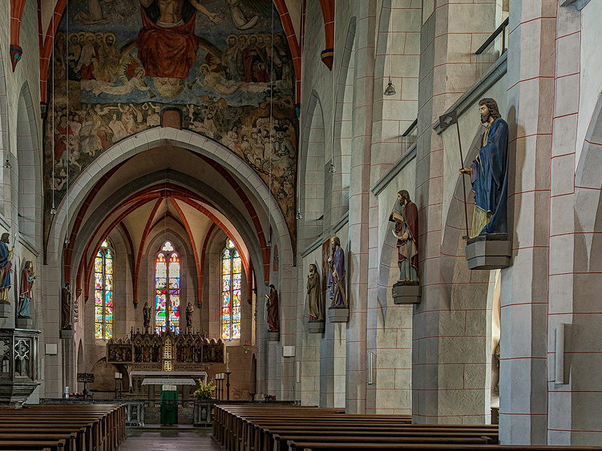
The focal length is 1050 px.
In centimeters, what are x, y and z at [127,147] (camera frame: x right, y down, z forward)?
(-452, -202, 2704)

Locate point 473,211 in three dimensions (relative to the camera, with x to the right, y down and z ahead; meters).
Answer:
(1.62, -0.15, 10.46)

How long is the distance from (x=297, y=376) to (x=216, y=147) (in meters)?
6.17

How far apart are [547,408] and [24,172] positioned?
19.3 meters

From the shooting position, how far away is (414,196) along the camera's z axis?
49.9 ft

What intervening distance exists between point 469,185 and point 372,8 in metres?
6.12

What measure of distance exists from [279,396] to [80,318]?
42.2ft

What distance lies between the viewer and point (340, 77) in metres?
21.3

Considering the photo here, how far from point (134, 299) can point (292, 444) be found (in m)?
36.2

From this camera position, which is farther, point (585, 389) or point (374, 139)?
point (374, 139)

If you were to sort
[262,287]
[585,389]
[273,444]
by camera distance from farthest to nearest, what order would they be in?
[262,287] > [273,444] > [585,389]

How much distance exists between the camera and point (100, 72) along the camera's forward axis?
26857 mm

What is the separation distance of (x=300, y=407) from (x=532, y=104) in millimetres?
13174

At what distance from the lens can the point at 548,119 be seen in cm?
946

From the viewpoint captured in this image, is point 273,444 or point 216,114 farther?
point 216,114

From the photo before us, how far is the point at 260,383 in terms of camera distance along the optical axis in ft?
113

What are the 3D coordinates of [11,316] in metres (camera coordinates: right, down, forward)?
(-5.48, 1.74, 19.55)

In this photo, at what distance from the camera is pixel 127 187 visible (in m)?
34.6

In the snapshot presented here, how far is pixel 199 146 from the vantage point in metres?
27.1

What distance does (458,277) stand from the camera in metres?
13.4

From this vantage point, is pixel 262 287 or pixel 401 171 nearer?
pixel 401 171

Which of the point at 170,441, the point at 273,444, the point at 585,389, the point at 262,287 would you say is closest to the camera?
the point at 585,389

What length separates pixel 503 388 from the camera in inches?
389
